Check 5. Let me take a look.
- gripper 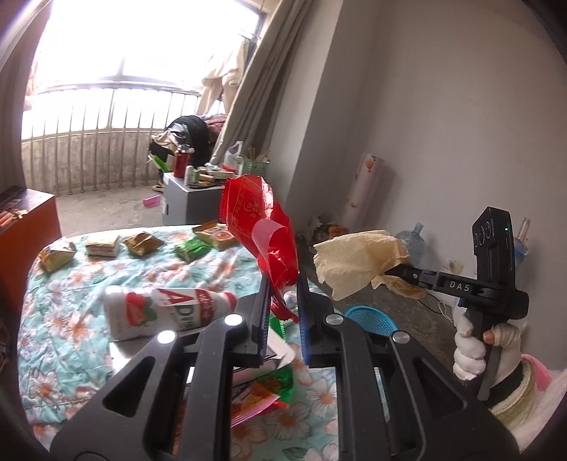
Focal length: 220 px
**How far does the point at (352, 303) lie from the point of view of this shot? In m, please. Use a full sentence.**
In camera coordinates, the point at (352, 303) has a depth of 1.19 m.

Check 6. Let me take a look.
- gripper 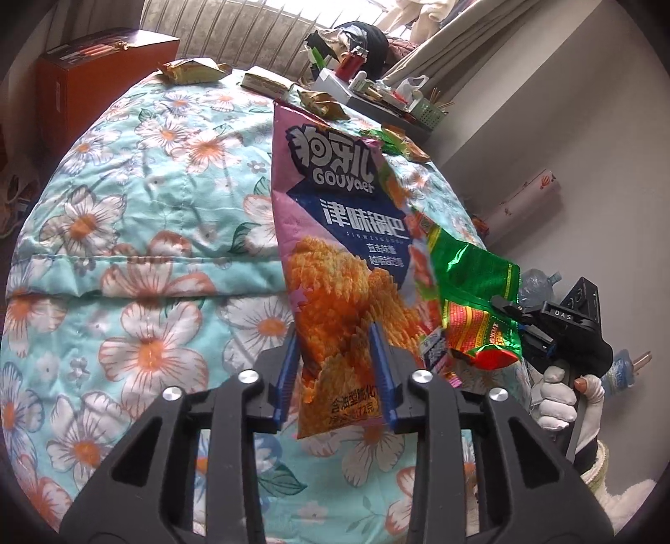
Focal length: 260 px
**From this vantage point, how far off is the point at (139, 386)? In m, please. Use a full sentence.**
In this image, the depth of the point at (139, 386) is roughly 0.09 m.

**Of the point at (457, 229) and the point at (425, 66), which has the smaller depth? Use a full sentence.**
Weighing the point at (457, 229) against the point at (425, 66) for camera distance, the nearer is the point at (457, 229).

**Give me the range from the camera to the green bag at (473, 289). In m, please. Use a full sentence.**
The distance between the lens and the green bag at (473, 289) is 0.25 m.

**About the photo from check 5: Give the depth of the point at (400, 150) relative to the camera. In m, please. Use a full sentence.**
The distance from the camera to the point at (400, 150) is 1.46 m.

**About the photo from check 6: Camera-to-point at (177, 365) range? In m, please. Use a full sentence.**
Measured from the camera, the point at (177, 365) is 0.11 m away.

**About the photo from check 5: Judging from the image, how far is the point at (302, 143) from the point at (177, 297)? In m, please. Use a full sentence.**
From the point at (302, 143) to the point at (177, 297) it is 1.28 m.

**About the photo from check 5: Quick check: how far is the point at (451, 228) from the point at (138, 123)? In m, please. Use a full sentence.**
Measured point to point, the point at (451, 228) and the point at (138, 123) are 2.91 m apart.

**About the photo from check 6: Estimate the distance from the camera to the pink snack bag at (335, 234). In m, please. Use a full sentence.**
Measured from the camera, the pink snack bag at (335, 234) is 0.13 m away.

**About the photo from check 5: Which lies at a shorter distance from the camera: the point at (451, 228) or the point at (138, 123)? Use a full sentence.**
Of the point at (451, 228) and the point at (138, 123), the lower depth value goes to the point at (451, 228).

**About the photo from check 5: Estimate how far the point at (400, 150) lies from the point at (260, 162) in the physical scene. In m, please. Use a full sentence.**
A straight line from the point at (260, 162) to the point at (400, 150) would be 1.08 m long.

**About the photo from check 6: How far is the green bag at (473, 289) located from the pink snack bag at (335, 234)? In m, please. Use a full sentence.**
The green bag at (473, 289) and the pink snack bag at (335, 234) sit about 0.20 m from each other.

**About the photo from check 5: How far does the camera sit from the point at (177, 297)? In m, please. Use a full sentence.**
The depth of the point at (177, 297) is 0.24 m.

